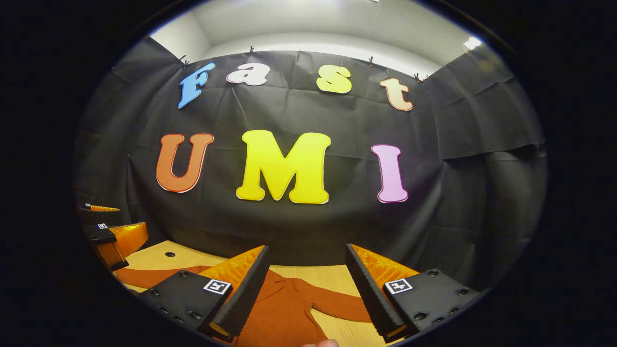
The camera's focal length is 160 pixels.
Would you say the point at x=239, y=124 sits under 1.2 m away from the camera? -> yes
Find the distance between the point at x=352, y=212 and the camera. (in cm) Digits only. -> 59.8
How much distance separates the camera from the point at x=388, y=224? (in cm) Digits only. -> 63.4
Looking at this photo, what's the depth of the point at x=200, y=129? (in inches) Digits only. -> 22.4
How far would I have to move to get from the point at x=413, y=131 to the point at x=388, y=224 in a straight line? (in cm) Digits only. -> 59.1
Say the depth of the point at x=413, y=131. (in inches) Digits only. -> 29.0
